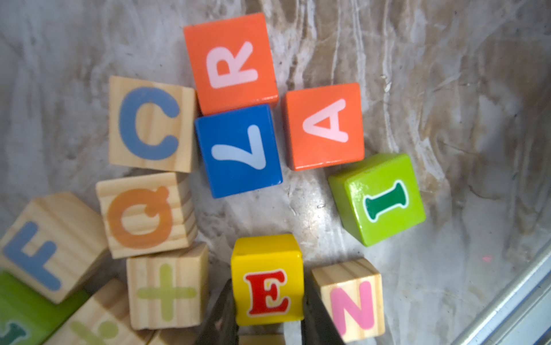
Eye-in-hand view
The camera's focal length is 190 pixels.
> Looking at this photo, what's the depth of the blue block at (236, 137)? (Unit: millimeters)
Maybe 75 millimetres.
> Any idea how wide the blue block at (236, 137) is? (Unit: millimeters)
Close to 29 millimetres.
